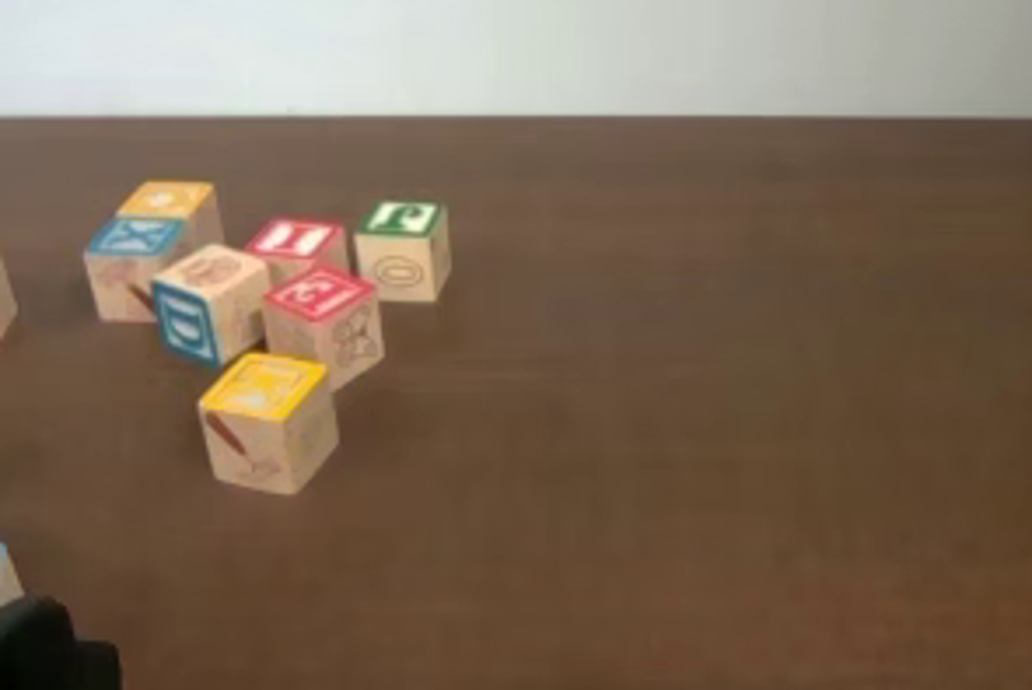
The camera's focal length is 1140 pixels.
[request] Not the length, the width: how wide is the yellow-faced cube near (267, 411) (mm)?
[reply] Looks like 40 mm.
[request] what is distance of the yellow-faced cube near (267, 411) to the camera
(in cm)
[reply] The camera is 35.0 cm from the yellow-faced cube near (267, 411).
